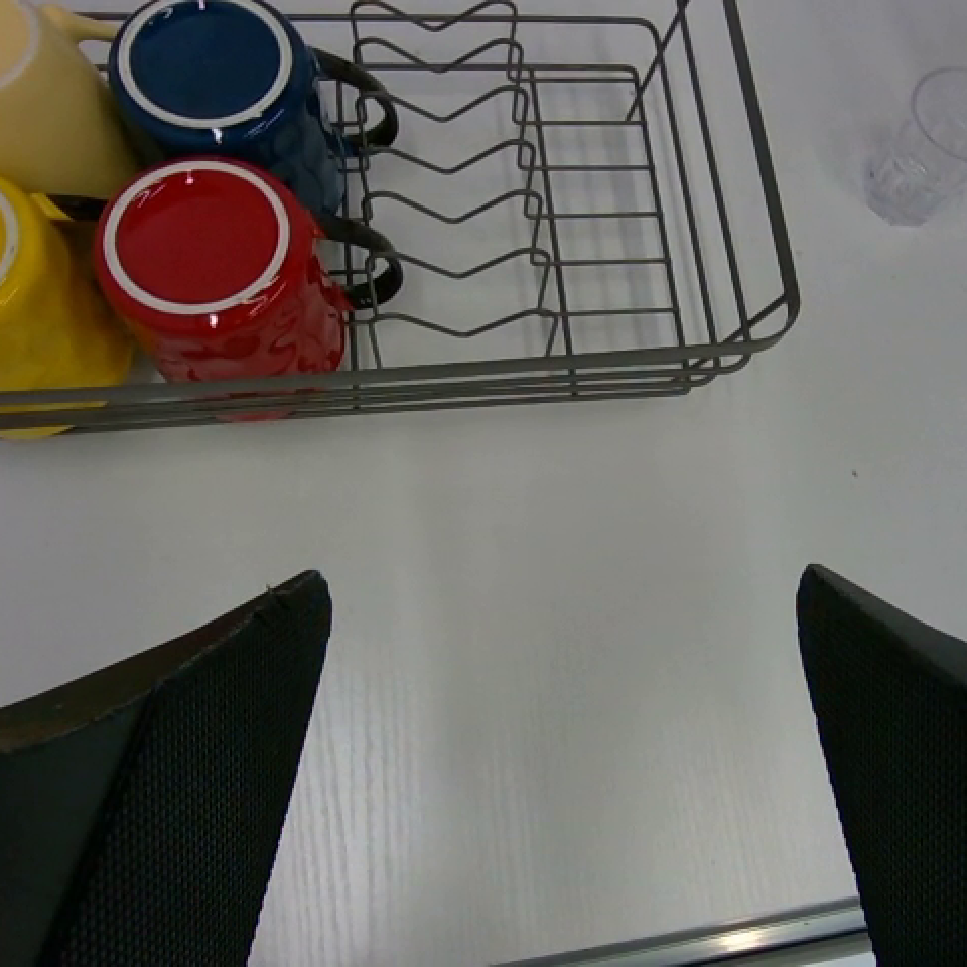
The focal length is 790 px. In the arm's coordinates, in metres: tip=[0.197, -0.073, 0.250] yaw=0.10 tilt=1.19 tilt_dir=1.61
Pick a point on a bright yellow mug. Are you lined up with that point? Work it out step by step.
Bright yellow mug: at (11, 313)
Where the gripper would land if lowered straight down: (497, 679)
Offset right in the image ≈ -0.189 m
Offset up in the image ≈ 0.126 m
Image right, in the arm's axes = (cos(yaw), sin(yaw)) = (cos(0.10), sin(0.10)) = (0.995, 0.100)
Image up, in the arm's axes = (-sin(yaw), cos(yaw)) = (-0.100, 0.995)
Move = offset right × image right + offset up × image up = -0.189 × (0.995, 0.100) + 0.126 × (-0.100, 0.995) = (-0.201, 0.106) m
Target = tip + move = (0.197, -0.073) + (-0.201, 0.106) = (-0.004, 0.033) m
Length of the move = √((-0.201)² + 0.106²) = 0.227 m
Lined up (within 0.02 m)? 0.227 ≥ 0.02, so no
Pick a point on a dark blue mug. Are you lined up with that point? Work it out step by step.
Dark blue mug: at (212, 75)
Where the gripper would land if lowered straight down: (497, 679)
Offset right in the image ≈ -0.129 m
Offset up in the image ≈ 0.238 m
Image right, in the arm's axes = (cos(yaw), sin(yaw)) = (cos(0.10), sin(0.10)) = (0.995, 0.100)
Image up, in the arm's axes = (-sin(yaw), cos(yaw)) = (-0.100, 0.995)
Move = offset right × image right + offset up × image up = -0.129 × (0.995, 0.100) + 0.238 × (-0.100, 0.995) = (-0.152, 0.224) m
Target = tip + move = (0.197, -0.073) + (-0.152, 0.224) = (0.045, 0.151) m
Length of the move = √((-0.152)² + 0.224²) = 0.271 m
Lined up (within 0.02 m)? 0.271 ≥ 0.02, so no
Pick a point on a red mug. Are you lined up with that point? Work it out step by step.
Red mug: at (212, 270)
Where the gripper would land if lowered straight down: (497, 679)
Offset right in the image ≈ -0.117 m
Offset up in the image ≈ 0.144 m
Image right, in the arm's axes = (cos(yaw), sin(yaw)) = (cos(0.10), sin(0.10)) = (0.995, 0.100)
Image up, in the arm's axes = (-sin(yaw), cos(yaw)) = (-0.100, 0.995)
Move = offset right × image right + offset up × image up = -0.117 × (0.995, 0.100) + 0.144 × (-0.100, 0.995) = (-0.131, 0.132) m
Target = tip + move = (0.197, -0.073) + (-0.131, 0.132) = (0.066, 0.059) m
Length of the move = √((-0.131)² + 0.132²) = 0.186 m
Lined up (within 0.02 m)? 0.186 ≥ 0.02, so no
